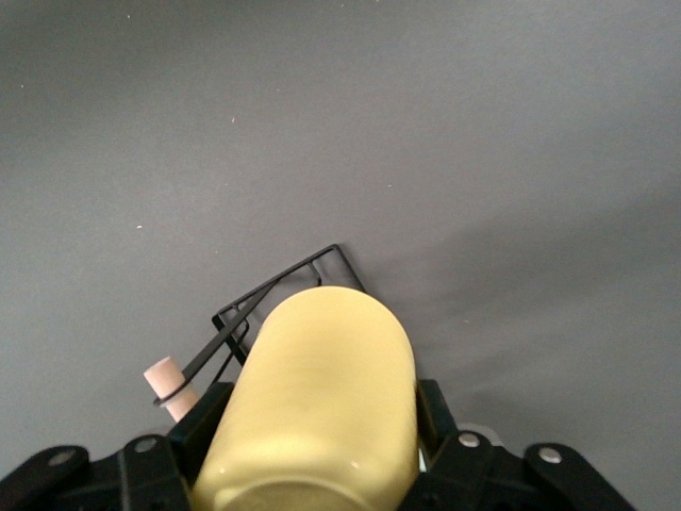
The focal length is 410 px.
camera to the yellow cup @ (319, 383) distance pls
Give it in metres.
0.109 m

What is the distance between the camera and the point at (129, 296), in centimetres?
37.8 cm

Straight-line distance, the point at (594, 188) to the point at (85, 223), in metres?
0.428 m

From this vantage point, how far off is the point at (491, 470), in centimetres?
10.4 cm

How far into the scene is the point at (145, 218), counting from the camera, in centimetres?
35.9 cm

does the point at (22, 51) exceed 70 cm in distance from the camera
no

